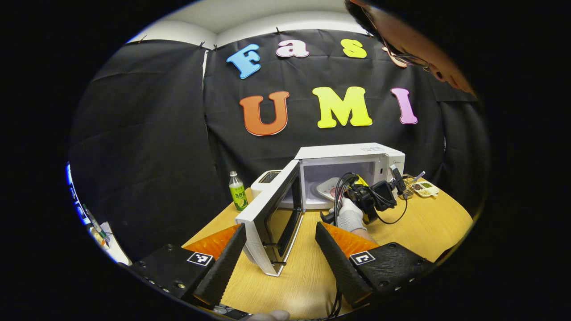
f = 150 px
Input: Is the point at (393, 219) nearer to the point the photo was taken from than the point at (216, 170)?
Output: yes
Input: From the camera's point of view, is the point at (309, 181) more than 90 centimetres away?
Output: no
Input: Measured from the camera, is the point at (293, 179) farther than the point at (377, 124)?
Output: no
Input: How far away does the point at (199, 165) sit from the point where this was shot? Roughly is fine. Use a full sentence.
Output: The depth of the point at (199, 165) is 73 centimetres.
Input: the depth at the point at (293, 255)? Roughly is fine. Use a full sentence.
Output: The camera is separated from the point at (293, 255) by 30 centimetres.
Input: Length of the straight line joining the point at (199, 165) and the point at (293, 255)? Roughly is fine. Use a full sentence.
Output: The point at (293, 255) lies at a distance from the point at (199, 165) of about 72 centimetres.
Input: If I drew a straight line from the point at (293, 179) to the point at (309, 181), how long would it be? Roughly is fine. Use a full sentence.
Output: The real-world distance between the point at (293, 179) and the point at (309, 181) is approximately 28 centimetres.
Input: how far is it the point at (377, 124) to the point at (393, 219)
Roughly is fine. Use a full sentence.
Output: Going straight from the point at (377, 124) to the point at (393, 219) covers 62 centimetres.
